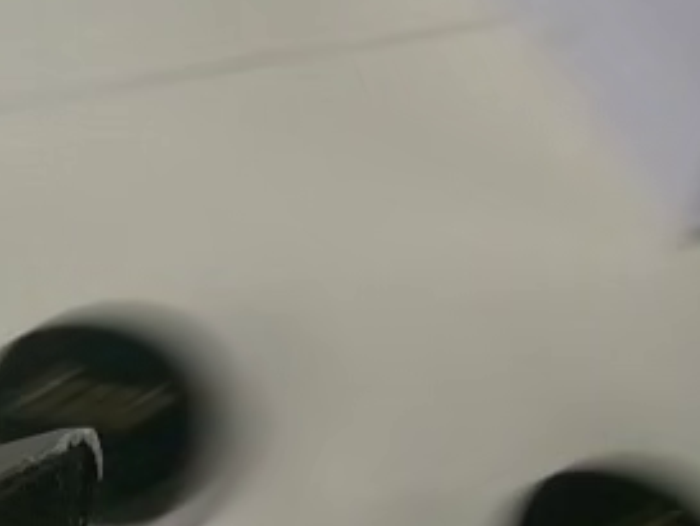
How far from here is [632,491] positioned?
0.625ft

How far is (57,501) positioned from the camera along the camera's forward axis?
88 mm

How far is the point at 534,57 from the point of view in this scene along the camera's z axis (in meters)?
0.354

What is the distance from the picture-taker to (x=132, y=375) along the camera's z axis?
0.711 ft

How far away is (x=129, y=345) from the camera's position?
0.222 m
